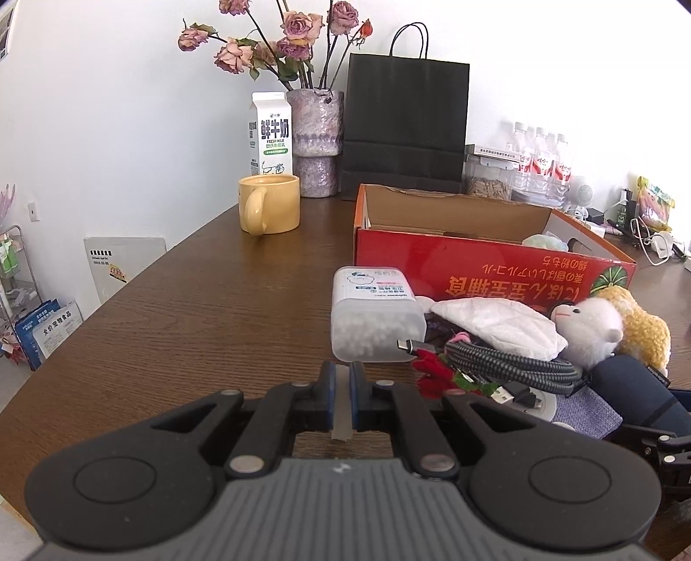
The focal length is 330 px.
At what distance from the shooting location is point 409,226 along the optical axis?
0.496 metres

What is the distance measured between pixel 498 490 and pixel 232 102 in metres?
0.882

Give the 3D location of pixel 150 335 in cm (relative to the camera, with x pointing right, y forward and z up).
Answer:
(-16.9, 24.4, -4.7)

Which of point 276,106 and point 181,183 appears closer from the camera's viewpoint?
point 276,106

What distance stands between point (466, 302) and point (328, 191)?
511mm

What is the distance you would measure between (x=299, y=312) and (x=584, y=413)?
0.824 ft

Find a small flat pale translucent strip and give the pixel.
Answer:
(342, 414)

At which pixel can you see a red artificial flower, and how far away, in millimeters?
[437, 375], 171 millimeters

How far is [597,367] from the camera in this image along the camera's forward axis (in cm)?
18.6

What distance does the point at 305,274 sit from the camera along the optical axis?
1.166ft

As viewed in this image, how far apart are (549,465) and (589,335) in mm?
200

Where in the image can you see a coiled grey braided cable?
[515, 362]

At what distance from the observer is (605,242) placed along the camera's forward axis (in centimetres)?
31.9

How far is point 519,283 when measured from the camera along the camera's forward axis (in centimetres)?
28.2

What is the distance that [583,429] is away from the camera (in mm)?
158

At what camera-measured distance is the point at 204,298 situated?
0.304 metres

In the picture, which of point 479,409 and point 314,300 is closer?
point 479,409

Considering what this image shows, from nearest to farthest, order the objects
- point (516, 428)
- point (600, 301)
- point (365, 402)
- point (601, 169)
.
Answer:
point (516, 428), point (365, 402), point (600, 301), point (601, 169)

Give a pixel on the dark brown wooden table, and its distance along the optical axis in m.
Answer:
[206, 312], 0.282 m

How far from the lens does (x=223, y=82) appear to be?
67.9 cm

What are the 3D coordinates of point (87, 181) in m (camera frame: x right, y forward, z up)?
(-0.889, 0.825, 0.350)
